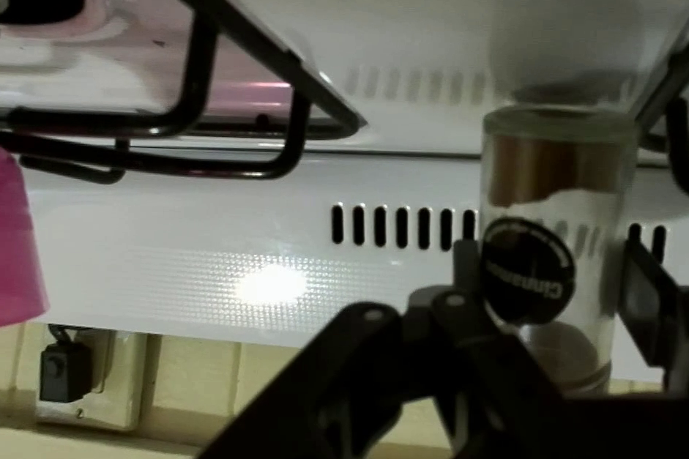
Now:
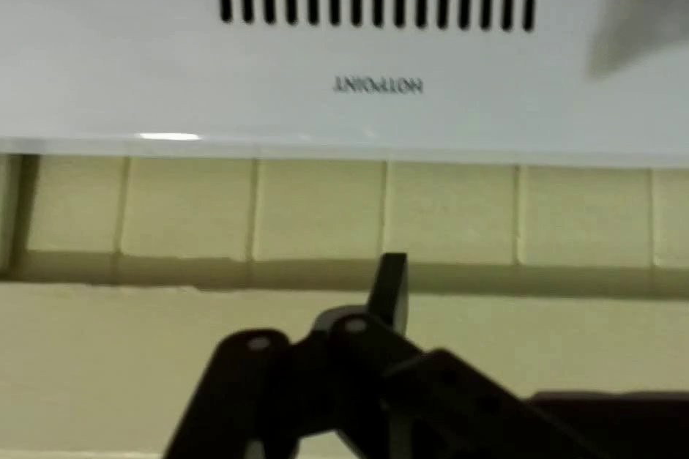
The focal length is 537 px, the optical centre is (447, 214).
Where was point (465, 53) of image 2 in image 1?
hidden
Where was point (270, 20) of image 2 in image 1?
[380, 244]
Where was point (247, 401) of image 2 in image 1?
on the gripper
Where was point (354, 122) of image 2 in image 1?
hidden
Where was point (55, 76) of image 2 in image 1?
[179, 285]
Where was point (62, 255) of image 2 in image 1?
[182, 415]
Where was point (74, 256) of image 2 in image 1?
[192, 417]
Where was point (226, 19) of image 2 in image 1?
[337, 240]
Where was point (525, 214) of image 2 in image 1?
hidden
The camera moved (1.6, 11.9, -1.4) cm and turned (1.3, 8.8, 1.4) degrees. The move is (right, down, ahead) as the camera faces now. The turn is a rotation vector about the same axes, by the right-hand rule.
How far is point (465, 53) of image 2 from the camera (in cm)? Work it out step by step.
In image 1: hidden, so can't triangulate
Depth by eye ≈ 27.3 cm
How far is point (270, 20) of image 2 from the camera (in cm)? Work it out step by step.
In image 1: (380, 244)
Lens distortion: small
Corrected for the turn = (380, 244) rotated by (-1.3, -8.8, -1.4) degrees = (295, 260)
Shift in y = 260 - 20 = 240 px
Pixels from centre = 260 - 214 = 46 px
Depth = (focal length × move down - pixels from centre × move ahead) / shift = (537 × 11.9 - 46 × (-1.4)) / 240 = (6390.3 - (-64.4)) / 240 = 6454.7 / 240 = 26.9 cm
